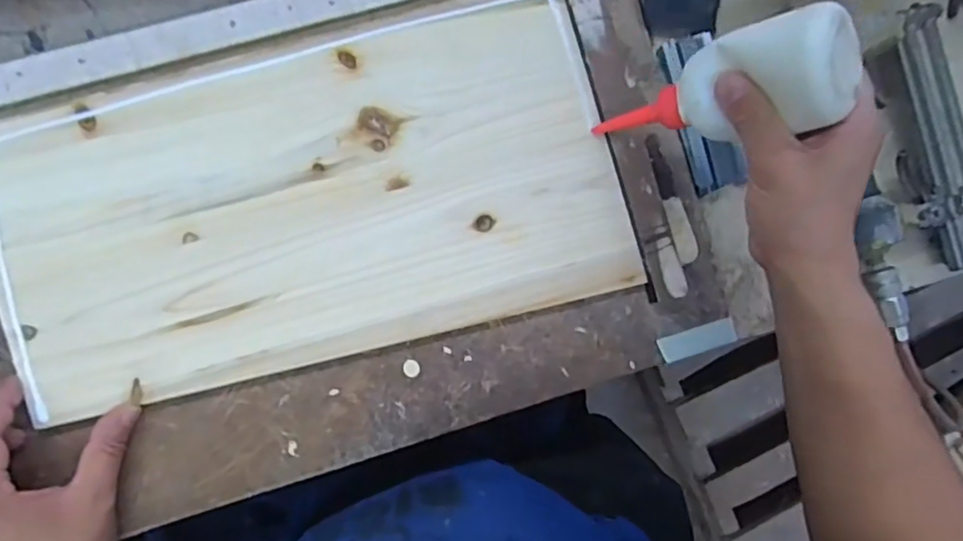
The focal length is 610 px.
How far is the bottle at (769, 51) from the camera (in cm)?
38.8
